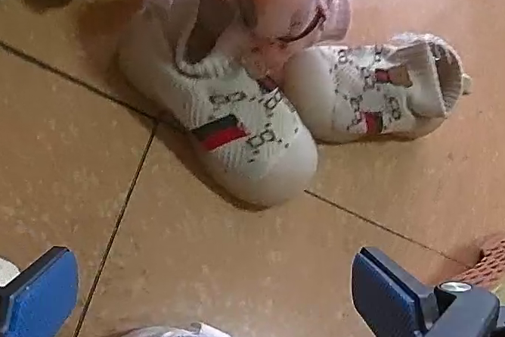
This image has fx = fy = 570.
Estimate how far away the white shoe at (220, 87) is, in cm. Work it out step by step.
True size ≈ 13.2 cm
Edges: (146, 2), (305, 186)
Size in pixels = √((305 - 146)² + (186 - 2)²) = 243 px
Distance = focal length · true size / size in pixels = 570 · 13.2 / 243 = 31.0 cm
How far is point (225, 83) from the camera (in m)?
0.29
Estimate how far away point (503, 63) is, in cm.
50.5
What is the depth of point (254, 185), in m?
0.30
